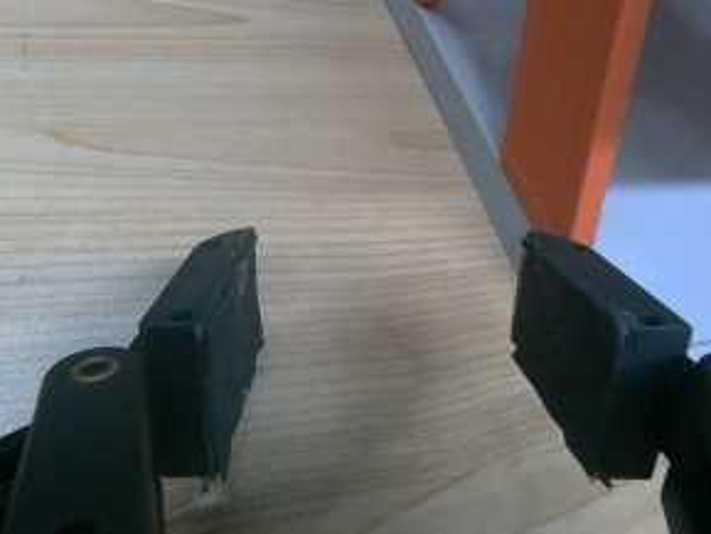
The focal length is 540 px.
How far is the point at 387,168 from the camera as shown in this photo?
15.0 cm

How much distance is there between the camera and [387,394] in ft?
0.375

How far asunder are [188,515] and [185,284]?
0.141ft

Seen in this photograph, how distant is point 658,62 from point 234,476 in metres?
0.225

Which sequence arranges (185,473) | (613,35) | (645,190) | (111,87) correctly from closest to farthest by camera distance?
(185,473)
(613,35)
(111,87)
(645,190)

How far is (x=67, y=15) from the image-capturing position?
147 millimetres

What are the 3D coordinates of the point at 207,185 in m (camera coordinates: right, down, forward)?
(-0.036, -0.020, 0.129)

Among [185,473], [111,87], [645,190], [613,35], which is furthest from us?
[645,190]

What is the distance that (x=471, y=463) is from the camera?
111 millimetres

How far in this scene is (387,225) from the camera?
139 millimetres

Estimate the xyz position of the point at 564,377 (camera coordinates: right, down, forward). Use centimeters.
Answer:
(3.2, 1.7, 8.4)

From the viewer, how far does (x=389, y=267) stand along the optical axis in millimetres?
132

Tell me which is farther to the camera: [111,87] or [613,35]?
[111,87]

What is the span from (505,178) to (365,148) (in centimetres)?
4.0

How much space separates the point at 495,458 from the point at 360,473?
0.098 feet

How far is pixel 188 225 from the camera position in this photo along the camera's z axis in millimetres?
122

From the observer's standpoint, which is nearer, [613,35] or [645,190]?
[613,35]

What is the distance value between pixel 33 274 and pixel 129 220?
0.074 ft

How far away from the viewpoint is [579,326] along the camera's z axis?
0.262ft

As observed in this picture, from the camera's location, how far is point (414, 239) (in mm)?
139

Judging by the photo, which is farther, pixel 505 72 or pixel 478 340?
pixel 505 72

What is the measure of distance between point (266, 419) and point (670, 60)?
0.222 m

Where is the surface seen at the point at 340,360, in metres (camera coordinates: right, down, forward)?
(-0.003, 0.020, 0.115)
